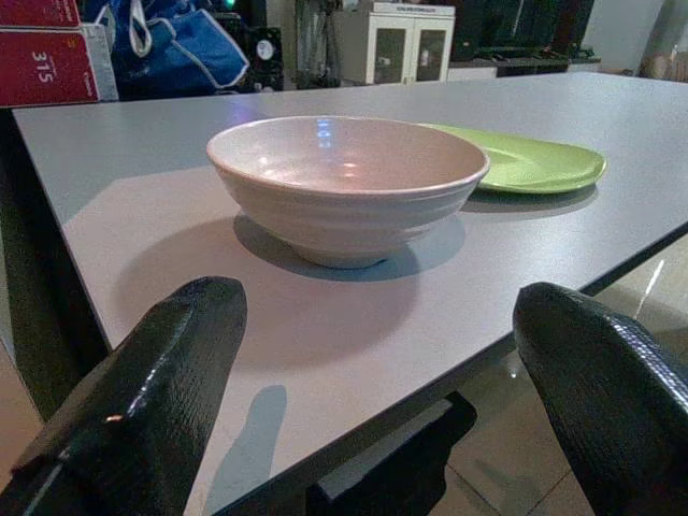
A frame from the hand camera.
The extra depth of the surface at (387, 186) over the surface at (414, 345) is 105 mm.
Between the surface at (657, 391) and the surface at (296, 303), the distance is 187 mm.
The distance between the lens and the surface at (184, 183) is 387 mm.
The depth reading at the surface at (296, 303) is 234 mm.
